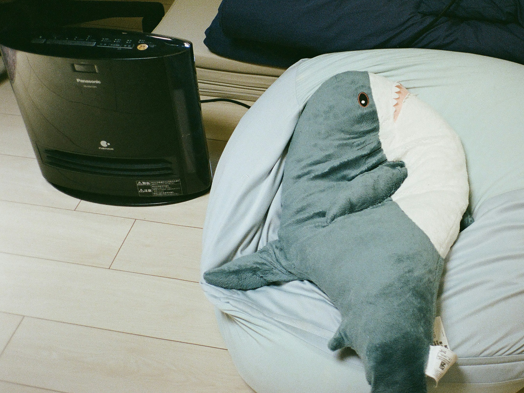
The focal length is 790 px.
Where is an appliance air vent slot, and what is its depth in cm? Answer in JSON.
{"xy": [109, 165], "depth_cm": 141.8}
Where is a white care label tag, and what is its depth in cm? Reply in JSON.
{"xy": [439, 353], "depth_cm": 106.2}
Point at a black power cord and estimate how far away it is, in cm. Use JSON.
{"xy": [225, 100], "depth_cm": 168.0}
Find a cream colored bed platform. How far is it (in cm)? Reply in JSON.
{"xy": [259, 77], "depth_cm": 164.7}
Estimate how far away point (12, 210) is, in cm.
146.0
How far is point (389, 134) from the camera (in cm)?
128.5
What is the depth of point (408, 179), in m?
1.241
